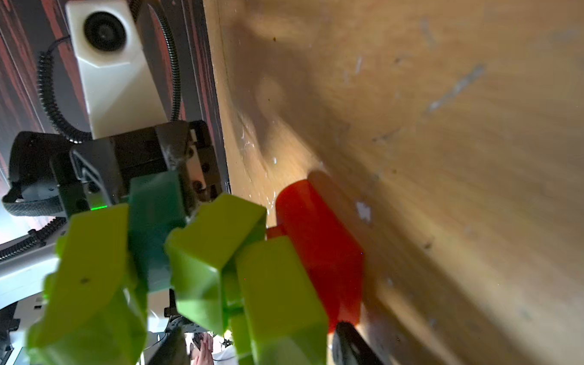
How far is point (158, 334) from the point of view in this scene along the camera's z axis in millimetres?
394

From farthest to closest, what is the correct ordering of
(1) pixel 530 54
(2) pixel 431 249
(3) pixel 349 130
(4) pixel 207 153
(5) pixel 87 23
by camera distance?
(4) pixel 207 153
(5) pixel 87 23
(3) pixel 349 130
(2) pixel 431 249
(1) pixel 530 54

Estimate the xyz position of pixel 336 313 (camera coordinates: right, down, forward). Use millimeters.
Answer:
(13, 38, 93)

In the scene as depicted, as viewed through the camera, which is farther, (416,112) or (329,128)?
(329,128)

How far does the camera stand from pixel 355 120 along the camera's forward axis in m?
0.08

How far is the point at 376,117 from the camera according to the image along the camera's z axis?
0.07 meters

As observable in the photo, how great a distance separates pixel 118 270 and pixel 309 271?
0.06m

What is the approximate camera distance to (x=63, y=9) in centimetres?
51.2

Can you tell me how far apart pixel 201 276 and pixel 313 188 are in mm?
53

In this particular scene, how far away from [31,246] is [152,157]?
205 mm

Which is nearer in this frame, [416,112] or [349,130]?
[416,112]

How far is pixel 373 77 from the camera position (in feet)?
0.22

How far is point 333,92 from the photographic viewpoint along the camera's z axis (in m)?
0.09

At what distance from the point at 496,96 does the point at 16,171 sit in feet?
0.94

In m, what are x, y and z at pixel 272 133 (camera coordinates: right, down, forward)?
(-0.012, -0.026, 0.162)

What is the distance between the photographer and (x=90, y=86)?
0.15m

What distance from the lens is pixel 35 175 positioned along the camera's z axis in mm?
203

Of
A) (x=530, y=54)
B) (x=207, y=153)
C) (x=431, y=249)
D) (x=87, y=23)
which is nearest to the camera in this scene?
(x=530, y=54)

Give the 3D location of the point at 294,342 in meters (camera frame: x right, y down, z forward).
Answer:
(0.000, 0.037, 0.073)

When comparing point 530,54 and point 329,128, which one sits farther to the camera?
point 329,128

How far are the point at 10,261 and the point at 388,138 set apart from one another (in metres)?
0.36

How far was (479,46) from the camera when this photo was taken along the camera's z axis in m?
0.04

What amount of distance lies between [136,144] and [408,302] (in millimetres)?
163
